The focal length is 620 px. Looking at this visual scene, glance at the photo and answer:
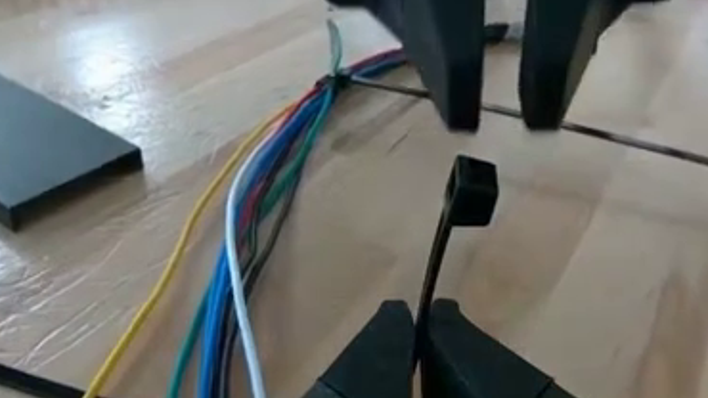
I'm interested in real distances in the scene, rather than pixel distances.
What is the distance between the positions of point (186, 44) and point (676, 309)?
10.01 inches

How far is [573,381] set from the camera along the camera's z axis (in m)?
0.160

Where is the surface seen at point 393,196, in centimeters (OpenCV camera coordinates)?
(1.4, -0.1, 22.4)

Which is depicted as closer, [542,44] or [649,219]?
[542,44]

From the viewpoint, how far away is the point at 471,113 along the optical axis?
0.079 meters

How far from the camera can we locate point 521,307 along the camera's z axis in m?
0.182

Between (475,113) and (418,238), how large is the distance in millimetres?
128

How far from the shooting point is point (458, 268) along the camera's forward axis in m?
0.194

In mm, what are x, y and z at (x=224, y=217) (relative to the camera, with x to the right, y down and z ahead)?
(-43, 6, 206)

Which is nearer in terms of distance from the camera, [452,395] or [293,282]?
[452,395]

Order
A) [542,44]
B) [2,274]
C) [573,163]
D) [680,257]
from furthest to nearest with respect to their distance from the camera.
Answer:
[573,163] → [680,257] → [2,274] → [542,44]

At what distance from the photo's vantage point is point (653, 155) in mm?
264

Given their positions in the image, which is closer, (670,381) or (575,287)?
(670,381)

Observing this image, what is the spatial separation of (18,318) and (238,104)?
0.137 meters

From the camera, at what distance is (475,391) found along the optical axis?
7.1 centimetres

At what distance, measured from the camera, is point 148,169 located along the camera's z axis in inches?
8.87

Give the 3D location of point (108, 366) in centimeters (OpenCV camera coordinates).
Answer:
(-6.1, 4.2, 15.2)

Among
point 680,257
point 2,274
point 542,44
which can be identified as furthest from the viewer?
point 680,257

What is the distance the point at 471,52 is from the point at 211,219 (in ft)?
0.478

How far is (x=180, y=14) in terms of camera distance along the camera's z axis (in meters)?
0.357

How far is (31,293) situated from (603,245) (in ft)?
0.588

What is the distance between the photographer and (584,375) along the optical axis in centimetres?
16.2
